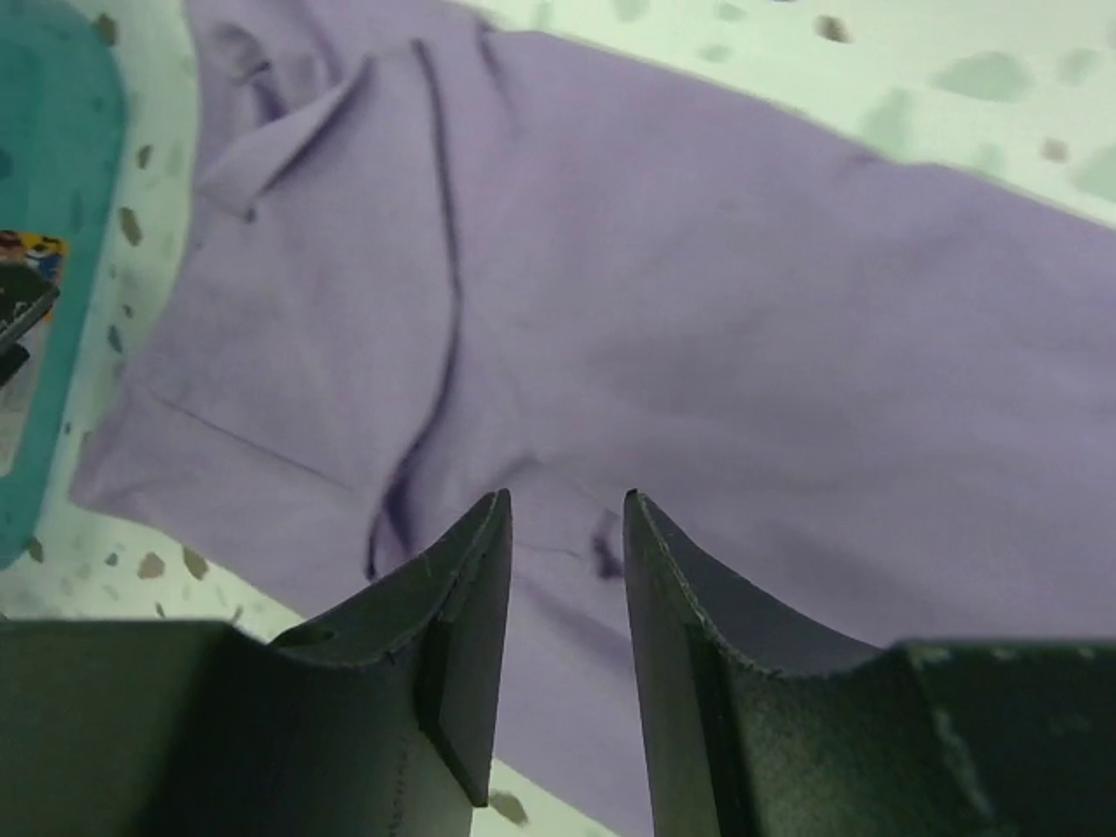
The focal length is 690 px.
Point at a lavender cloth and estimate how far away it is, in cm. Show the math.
Location: (567, 274)
Opposite edges: (515, 765), (720, 90)
Apparent span = √((720 − 515)² + (765 − 90)²) = 705 px
Physical span ≈ 23.9 cm
Depth = focal length × physical span / apparent span = 690 × 23.9 / 705 = 23.4 cm
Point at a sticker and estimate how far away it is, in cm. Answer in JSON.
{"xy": [44, 253], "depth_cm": 30.0}
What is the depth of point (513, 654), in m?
0.249
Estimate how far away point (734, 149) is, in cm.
20.2
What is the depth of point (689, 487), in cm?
21.7
